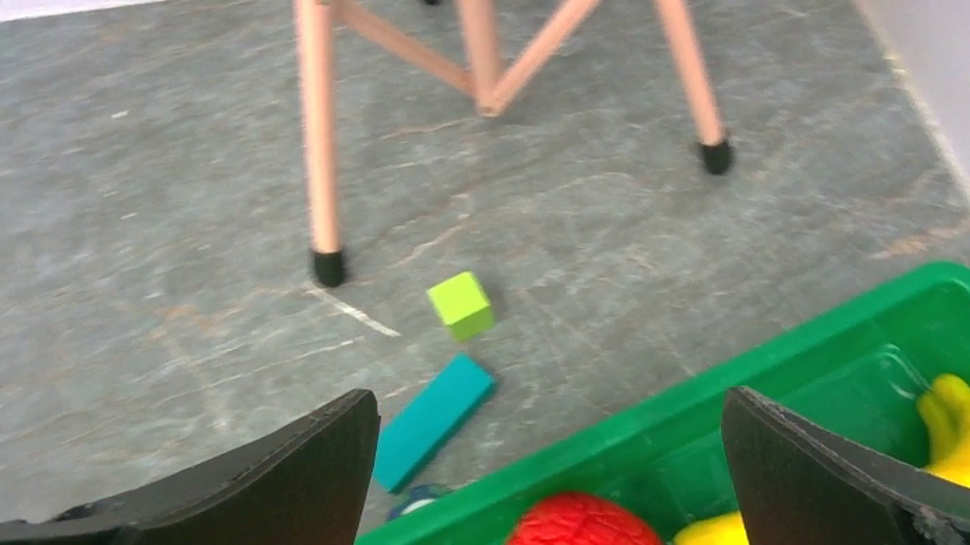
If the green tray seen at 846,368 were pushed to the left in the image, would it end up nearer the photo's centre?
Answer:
Yes.
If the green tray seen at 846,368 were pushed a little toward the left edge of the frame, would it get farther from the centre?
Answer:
No.
